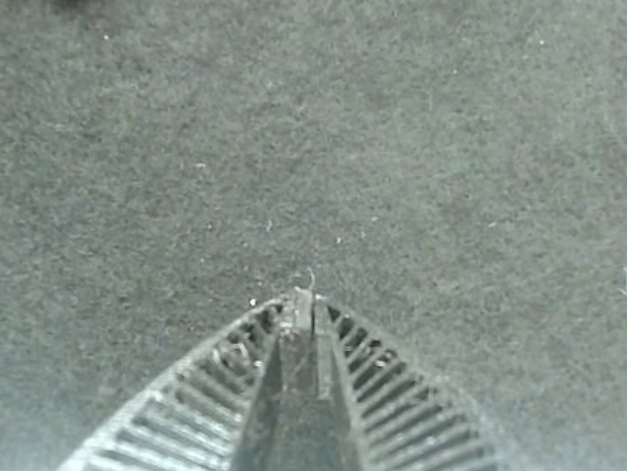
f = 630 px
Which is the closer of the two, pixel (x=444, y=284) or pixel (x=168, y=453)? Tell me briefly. Pixel (x=168, y=453).
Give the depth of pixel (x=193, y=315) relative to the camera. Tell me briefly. Estimated at 14.2 centimetres.
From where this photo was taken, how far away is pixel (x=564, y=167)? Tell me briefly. The depth is 13.6 centimetres.
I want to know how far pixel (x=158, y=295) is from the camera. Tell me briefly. Maybe 14.3 centimetres.
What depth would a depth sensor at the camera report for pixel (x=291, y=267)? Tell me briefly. Pixel (x=291, y=267) sits about 14.1 centimetres away.
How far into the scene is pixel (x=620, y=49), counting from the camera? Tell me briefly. Estimated at 13.6 centimetres.
